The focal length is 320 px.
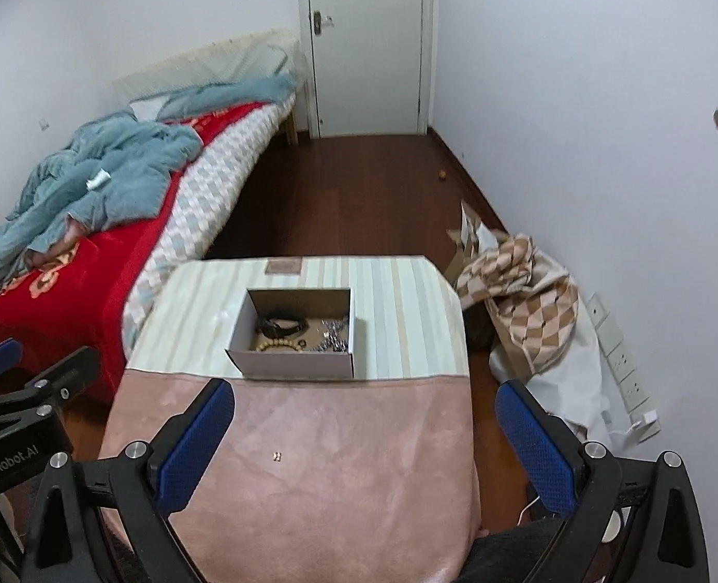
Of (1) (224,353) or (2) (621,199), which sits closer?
(1) (224,353)

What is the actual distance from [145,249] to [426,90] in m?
2.28

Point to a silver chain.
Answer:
(335, 337)

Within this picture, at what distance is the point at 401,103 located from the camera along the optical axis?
2149mm

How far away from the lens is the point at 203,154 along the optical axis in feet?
3.34

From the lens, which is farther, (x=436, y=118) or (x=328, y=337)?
(x=436, y=118)

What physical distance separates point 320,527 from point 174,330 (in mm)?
431

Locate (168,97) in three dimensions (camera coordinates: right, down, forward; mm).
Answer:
(-1403, -1417, 1705)

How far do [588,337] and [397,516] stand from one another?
743mm

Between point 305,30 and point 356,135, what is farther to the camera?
point 356,135

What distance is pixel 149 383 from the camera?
453mm

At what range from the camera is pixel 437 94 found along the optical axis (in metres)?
1.96

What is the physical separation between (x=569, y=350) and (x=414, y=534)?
0.70 meters

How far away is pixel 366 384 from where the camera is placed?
461 millimetres

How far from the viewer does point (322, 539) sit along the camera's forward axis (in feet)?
1.00

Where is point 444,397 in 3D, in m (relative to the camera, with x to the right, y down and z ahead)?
(0.125, 0.156, 0.441)

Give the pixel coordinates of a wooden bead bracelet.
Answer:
(279, 344)

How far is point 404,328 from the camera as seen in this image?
1.734 feet

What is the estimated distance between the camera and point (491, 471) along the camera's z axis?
71.8 cm
